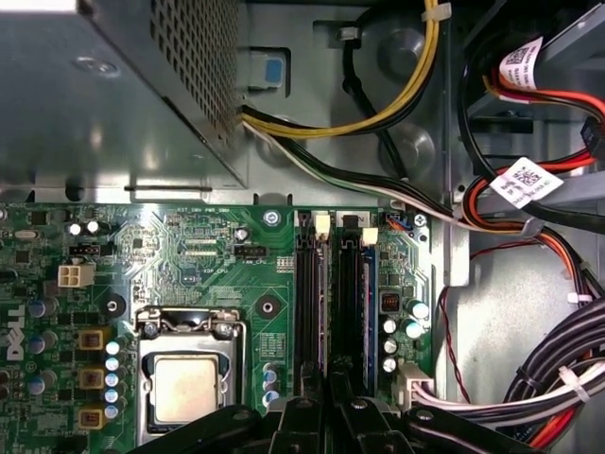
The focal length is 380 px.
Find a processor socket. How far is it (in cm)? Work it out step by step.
Position in the image: (192, 349)
Edge pixels: (138, 376), (245, 374)
Apparent size = sqrt((245 - 138)^2 + (376 - 374)^2) = 107 px
Actual size ≈ 5.0 cm
Depth = focal length * actual size / apparent size = 380 * 5.0 / 107 = 17.8 cm
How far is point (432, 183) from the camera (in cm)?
19.6
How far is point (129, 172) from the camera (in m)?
0.147
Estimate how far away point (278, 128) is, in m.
0.164
